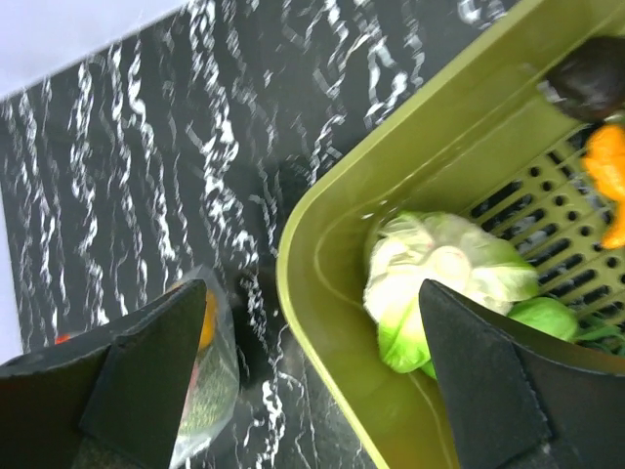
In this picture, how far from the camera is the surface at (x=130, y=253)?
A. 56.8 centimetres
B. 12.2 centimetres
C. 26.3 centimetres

A

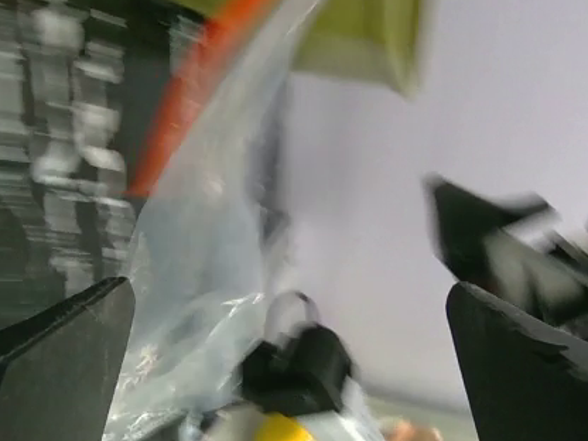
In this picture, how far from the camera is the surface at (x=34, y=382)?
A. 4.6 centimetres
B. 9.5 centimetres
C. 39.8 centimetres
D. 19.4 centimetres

B

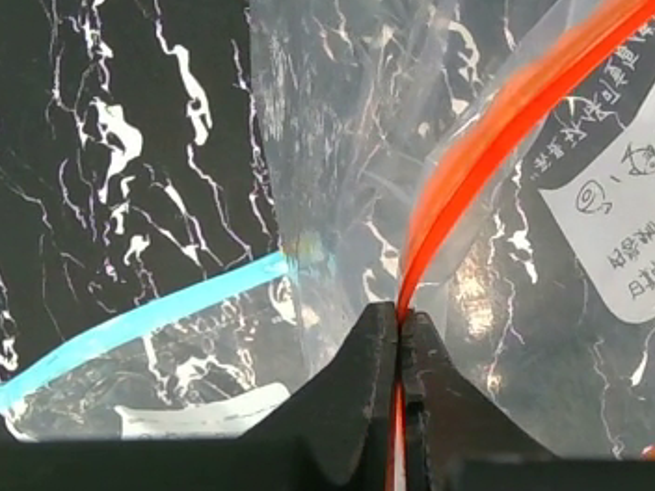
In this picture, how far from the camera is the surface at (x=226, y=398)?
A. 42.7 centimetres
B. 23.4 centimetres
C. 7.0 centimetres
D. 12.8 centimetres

A

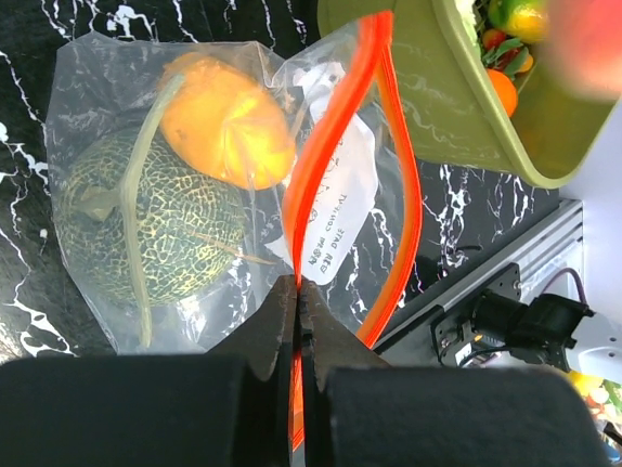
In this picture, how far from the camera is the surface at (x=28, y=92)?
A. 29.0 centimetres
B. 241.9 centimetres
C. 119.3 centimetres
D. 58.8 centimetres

A

